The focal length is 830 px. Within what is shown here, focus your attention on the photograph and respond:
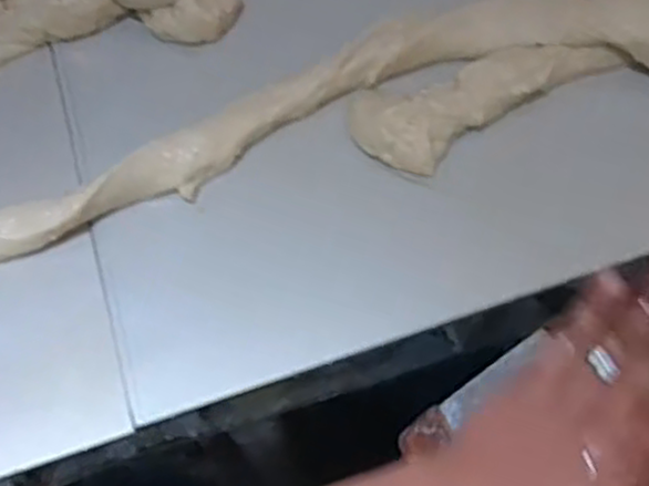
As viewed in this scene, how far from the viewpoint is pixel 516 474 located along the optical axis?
38.1 cm

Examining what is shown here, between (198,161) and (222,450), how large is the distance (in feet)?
3.033

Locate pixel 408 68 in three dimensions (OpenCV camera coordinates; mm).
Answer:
(57, -120, 566)

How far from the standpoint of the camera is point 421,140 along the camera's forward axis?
1.757 ft

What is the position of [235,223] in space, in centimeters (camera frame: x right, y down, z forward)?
(-5.9, -1.3, 54.5)

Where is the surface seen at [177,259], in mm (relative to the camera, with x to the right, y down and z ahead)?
(-95, 11, 537)

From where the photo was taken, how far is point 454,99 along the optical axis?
0.547m

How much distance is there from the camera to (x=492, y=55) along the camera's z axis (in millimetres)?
557

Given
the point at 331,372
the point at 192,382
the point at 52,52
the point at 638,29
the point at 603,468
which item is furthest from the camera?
the point at 331,372

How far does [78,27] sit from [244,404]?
22.61 inches

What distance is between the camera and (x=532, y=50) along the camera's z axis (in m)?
0.554

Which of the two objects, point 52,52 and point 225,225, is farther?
point 52,52

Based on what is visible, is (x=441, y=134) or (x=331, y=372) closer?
(x=441, y=134)

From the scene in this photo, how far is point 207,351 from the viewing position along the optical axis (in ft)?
1.663

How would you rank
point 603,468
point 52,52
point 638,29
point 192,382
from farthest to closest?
point 52,52, point 638,29, point 192,382, point 603,468

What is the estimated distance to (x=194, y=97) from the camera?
66.1 cm

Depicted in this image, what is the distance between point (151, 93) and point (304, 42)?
133mm

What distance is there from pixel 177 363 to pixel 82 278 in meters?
0.087

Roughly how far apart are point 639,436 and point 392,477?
4.32 inches

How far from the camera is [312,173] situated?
1.817 ft

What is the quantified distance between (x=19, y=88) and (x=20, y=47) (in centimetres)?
3.5

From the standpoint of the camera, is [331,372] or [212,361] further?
[331,372]

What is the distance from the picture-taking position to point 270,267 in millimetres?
535
